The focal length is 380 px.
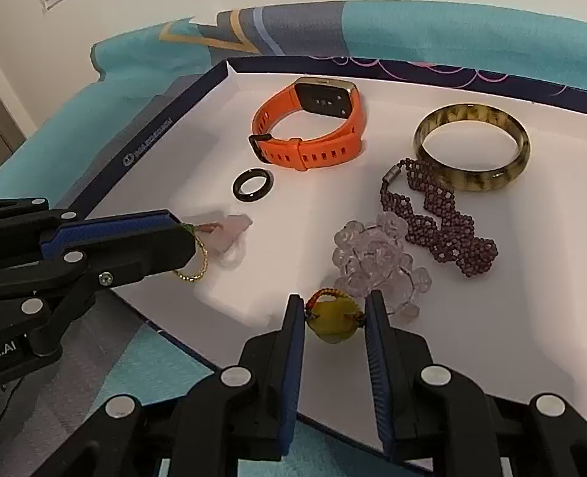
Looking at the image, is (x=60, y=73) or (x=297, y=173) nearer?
(x=297, y=173)

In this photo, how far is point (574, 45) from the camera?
0.556ft

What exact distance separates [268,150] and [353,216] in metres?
0.064

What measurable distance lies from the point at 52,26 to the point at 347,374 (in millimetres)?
795

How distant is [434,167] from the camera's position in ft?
0.548

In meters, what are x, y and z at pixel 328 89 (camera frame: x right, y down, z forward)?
(0.019, -0.088, 0.211)

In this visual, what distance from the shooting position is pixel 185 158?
24.1 cm

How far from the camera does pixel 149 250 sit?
135mm

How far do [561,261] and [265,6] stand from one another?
1.025ft

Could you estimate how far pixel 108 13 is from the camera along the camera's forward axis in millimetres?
434

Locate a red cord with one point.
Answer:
[333, 320]

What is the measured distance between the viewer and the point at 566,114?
15.4 centimetres

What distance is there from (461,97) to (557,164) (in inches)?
2.64

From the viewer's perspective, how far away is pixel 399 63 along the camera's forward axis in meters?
0.197

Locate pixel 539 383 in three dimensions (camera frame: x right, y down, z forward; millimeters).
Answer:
(84, 53, 105)

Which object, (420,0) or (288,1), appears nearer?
(420,0)

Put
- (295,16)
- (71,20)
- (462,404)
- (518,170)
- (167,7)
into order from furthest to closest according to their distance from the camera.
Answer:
1. (71,20)
2. (167,7)
3. (295,16)
4. (518,170)
5. (462,404)

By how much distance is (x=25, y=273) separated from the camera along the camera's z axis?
97 millimetres

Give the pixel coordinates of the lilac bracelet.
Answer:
[379, 261]
